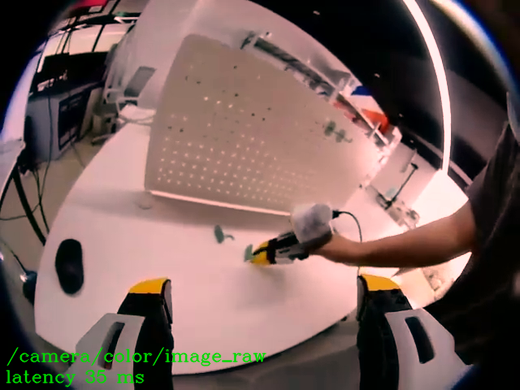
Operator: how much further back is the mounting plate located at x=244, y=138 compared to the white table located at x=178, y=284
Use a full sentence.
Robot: Along the optical axis, the mounting plate located at x=244, y=138 is offset behind the white table located at x=178, y=284 by 11.2 cm.
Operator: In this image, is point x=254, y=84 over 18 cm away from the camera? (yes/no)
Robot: Yes
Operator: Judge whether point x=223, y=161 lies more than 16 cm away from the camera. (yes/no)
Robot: Yes
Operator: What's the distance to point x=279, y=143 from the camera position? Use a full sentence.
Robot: From the viewpoint of this photo, point x=279, y=143 is 39.4 cm away.
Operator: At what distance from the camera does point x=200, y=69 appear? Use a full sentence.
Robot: Point x=200, y=69 appears at a camera distance of 23.1 cm.
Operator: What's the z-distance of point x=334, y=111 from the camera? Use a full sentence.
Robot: Point x=334, y=111 sits 37.3 cm from the camera.
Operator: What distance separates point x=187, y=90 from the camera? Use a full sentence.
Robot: Point x=187, y=90 is at a depth of 25.2 cm.
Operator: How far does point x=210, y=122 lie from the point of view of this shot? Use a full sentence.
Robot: From the viewpoint of this photo, point x=210, y=122 is 31.1 cm away.
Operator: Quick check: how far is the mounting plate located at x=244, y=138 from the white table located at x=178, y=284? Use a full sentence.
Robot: The Euclidean distance from the mounting plate located at x=244, y=138 to the white table located at x=178, y=284 measures 31.9 cm.
